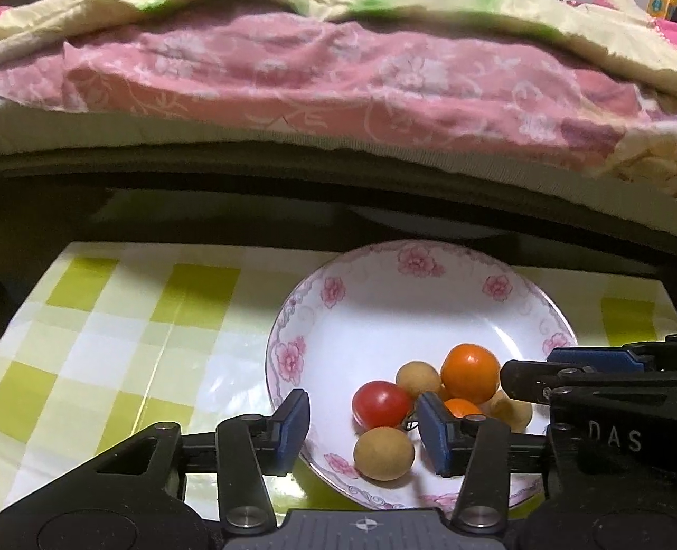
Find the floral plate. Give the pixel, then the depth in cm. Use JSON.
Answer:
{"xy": [367, 296], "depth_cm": 25.8}

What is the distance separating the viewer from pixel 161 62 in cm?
22.6

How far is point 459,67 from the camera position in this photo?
0.213 metres

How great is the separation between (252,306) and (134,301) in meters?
0.093

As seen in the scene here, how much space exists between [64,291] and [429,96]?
1.008 ft

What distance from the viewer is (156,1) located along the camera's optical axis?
22.9 cm

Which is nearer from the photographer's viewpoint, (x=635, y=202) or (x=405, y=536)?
(x=405, y=536)

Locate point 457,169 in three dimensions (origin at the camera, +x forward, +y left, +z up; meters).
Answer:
(0.246, -0.077, 0.071)

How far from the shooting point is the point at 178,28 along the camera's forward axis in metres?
0.234

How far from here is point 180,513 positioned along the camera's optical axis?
0.186 ft

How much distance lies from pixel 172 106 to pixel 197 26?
7.6cm

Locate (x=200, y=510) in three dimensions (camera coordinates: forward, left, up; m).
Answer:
(0.166, 0.072, -0.117)

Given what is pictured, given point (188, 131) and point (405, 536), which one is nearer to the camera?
point (405, 536)

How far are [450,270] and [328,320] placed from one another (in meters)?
0.091

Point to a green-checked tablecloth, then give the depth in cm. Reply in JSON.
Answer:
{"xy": [102, 333], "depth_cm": 24.4}

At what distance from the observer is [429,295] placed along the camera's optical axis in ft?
0.861

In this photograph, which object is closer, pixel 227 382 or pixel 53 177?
pixel 227 382

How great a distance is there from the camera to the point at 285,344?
0.214 metres

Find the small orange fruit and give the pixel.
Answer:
[459,406]

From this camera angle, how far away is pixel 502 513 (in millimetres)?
56
